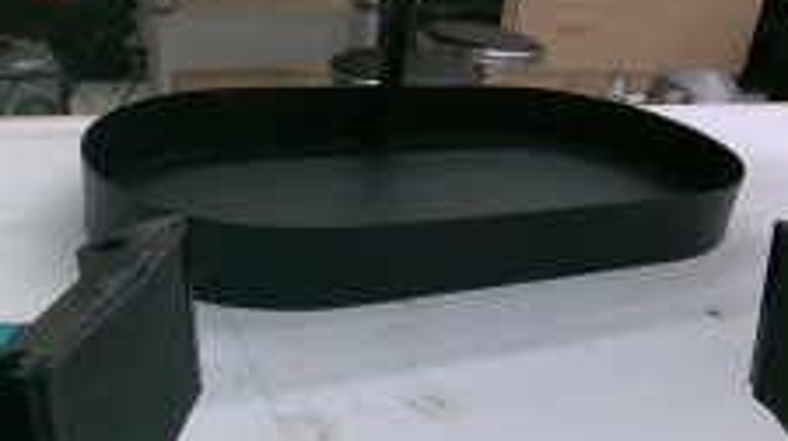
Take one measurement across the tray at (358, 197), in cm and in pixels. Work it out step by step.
True size ≈ 25.8 cm
Opposite edges: (85, 197), (733, 197)
Size in pixels = 733 - 85 = 648 px
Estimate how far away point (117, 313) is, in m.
0.074
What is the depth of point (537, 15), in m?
2.842
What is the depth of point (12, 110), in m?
1.576
